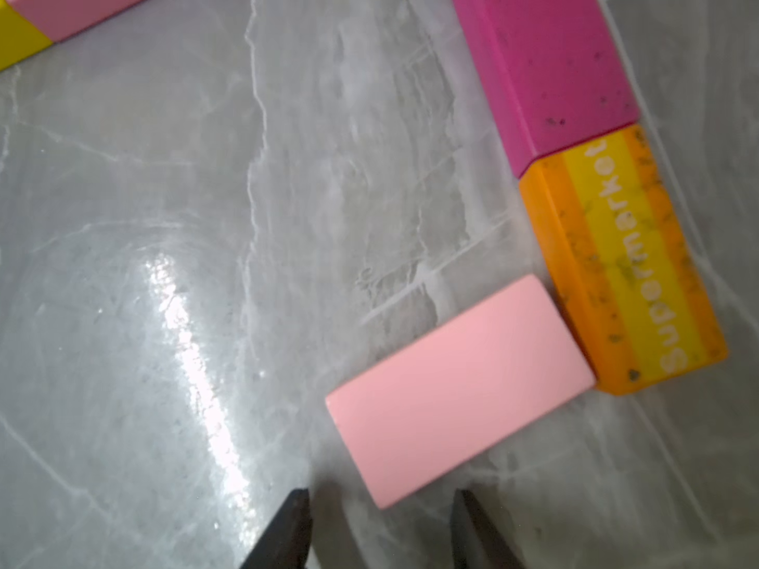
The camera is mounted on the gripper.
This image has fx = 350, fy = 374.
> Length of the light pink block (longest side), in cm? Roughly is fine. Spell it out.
six centimetres
